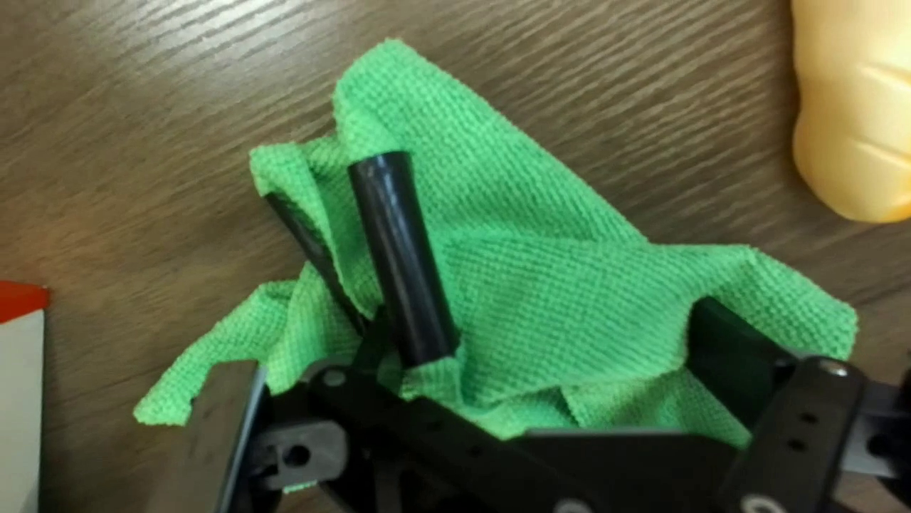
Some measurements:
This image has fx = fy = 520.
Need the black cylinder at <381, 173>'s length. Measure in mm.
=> roughly 53 mm
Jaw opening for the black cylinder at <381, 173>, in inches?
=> roughly 0.6 in
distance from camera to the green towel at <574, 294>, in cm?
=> roughly 14.0 cm
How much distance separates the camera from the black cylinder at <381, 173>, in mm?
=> roughly 129 mm
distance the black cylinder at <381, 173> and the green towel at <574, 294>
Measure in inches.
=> roughly 2.4 in
